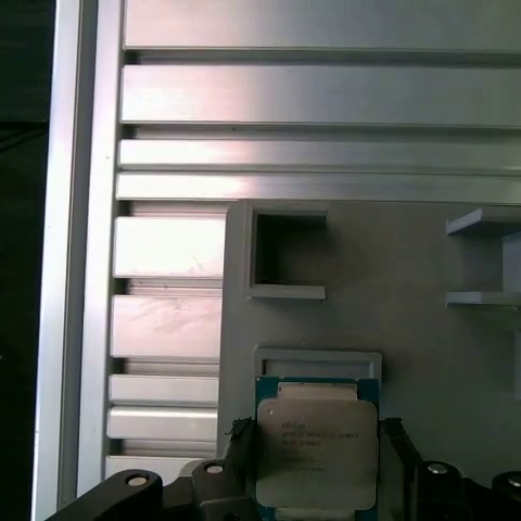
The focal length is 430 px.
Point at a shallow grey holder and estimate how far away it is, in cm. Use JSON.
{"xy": [512, 246], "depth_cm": 19.9}
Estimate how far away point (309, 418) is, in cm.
15.0
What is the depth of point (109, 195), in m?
0.221
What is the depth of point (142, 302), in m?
0.217
